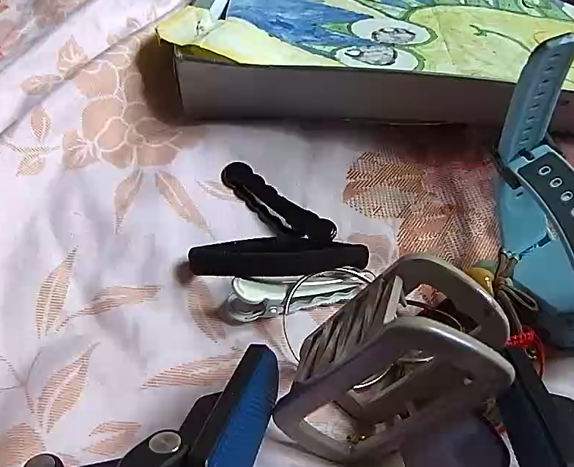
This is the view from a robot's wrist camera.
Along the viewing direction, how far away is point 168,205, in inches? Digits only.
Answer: 7.0
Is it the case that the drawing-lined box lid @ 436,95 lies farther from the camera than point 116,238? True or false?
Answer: true
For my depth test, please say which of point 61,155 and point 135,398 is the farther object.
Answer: point 61,155
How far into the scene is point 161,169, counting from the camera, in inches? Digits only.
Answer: 7.4
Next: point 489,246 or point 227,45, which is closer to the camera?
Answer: point 489,246
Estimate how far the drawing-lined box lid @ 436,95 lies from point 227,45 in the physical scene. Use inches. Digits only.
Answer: 4.2
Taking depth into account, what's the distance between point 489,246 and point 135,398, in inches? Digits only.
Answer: 6.1
